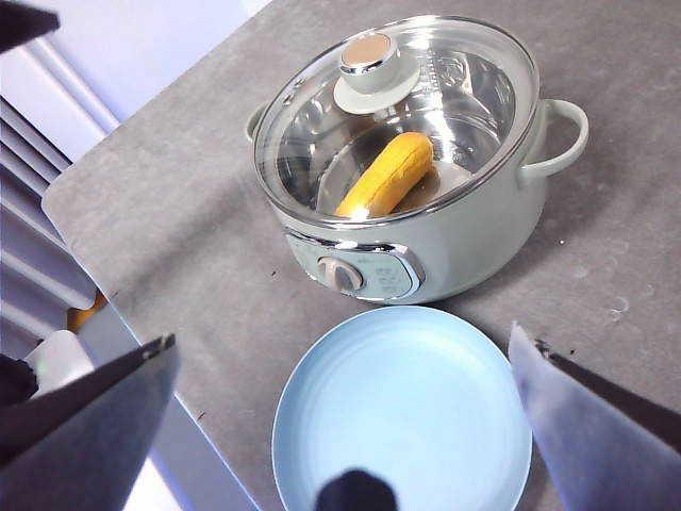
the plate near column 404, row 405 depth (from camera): 15 in
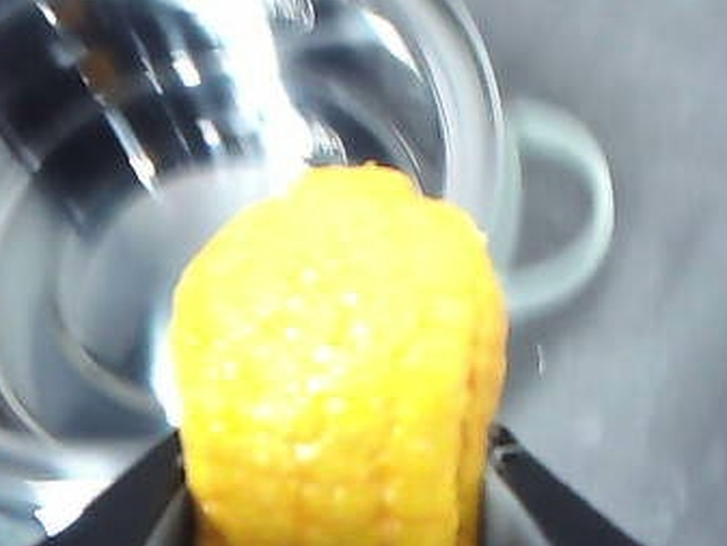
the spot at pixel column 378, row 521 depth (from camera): 4 in
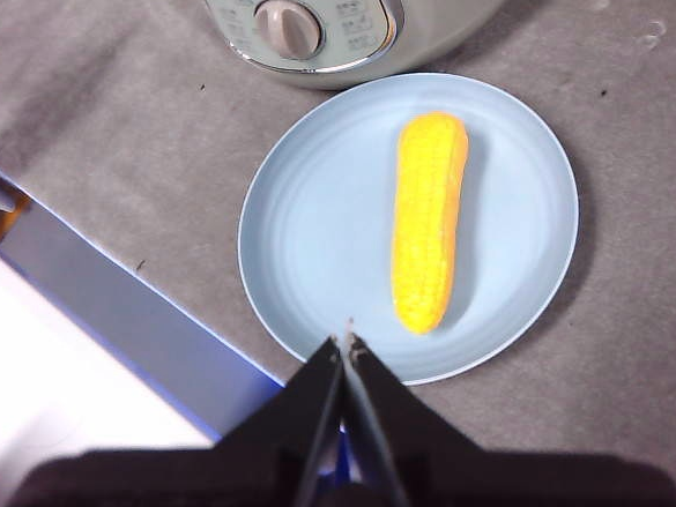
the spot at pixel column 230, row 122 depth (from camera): 16 in
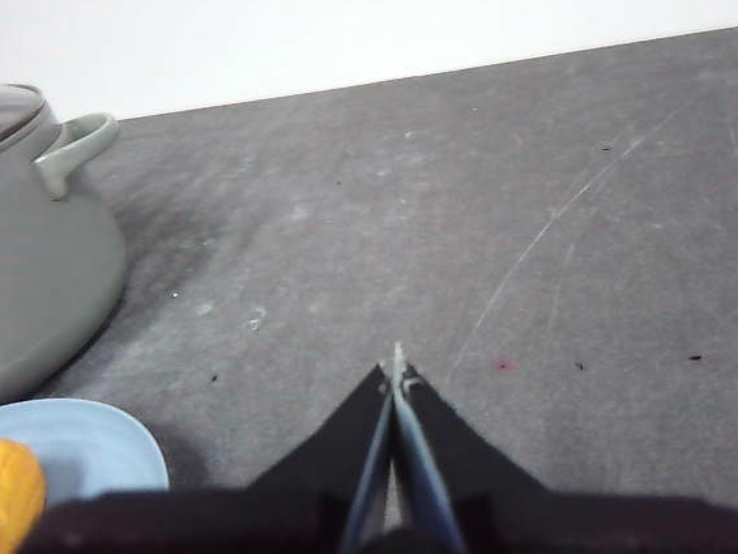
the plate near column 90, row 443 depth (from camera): 12 in
